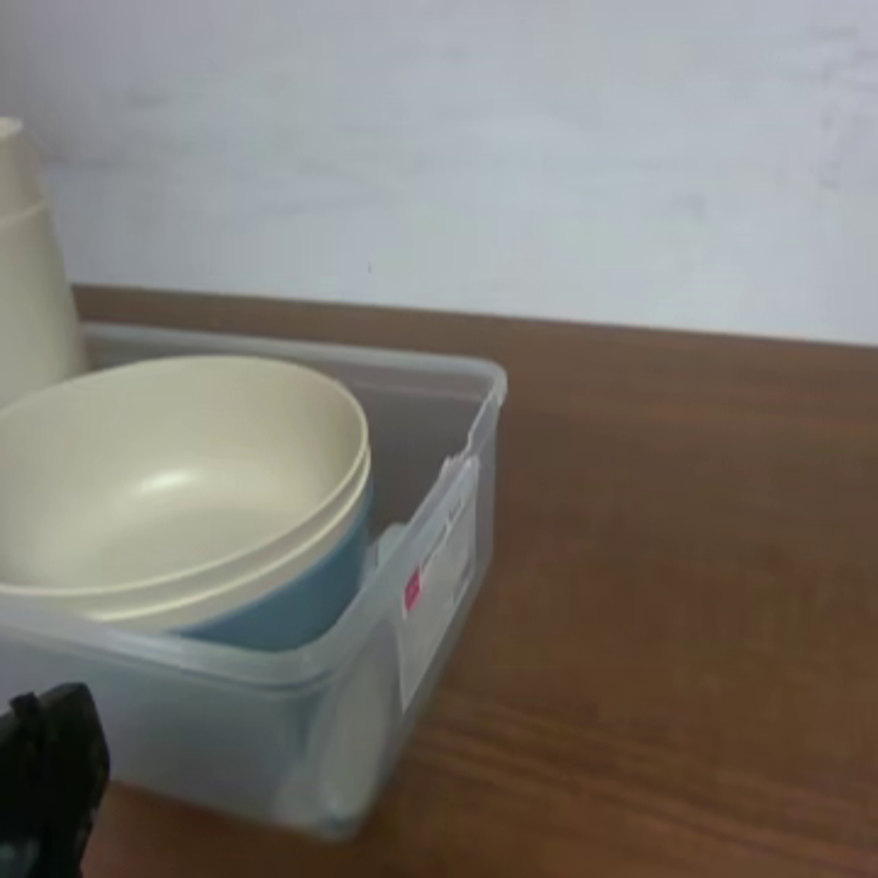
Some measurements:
Straight-line range from the fingertips to the container at column 262, row 735: 15.8 cm.
